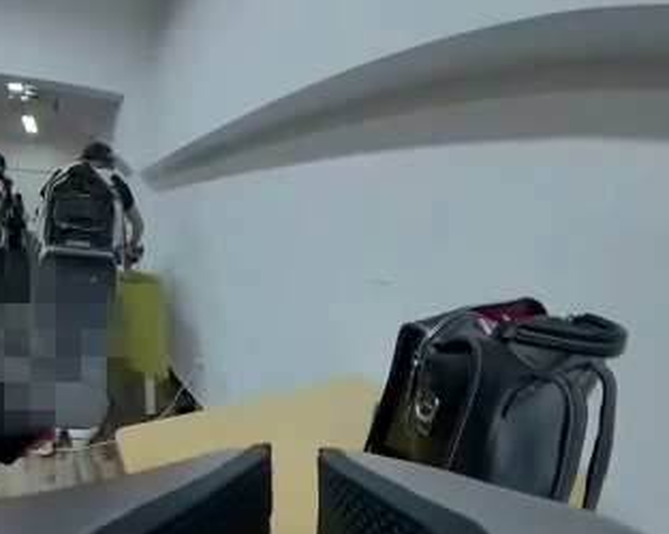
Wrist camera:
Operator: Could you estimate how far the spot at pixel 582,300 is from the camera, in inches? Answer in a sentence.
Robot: From the lens, the spot at pixel 582,300 is about 19.7 inches away.
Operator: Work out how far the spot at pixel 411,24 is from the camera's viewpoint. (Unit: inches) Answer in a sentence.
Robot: The z-distance from the camera to the spot at pixel 411,24 is 23.6 inches.
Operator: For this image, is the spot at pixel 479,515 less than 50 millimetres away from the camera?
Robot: No
